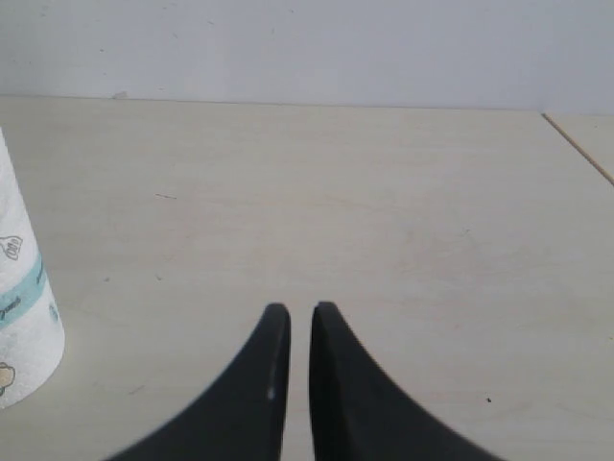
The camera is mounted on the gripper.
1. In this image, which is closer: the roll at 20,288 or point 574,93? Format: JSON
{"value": "roll at 20,288"}
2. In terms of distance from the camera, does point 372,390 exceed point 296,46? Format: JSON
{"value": false}
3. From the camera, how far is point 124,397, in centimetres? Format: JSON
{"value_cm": 29.0}
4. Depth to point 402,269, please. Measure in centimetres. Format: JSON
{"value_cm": 39.1}
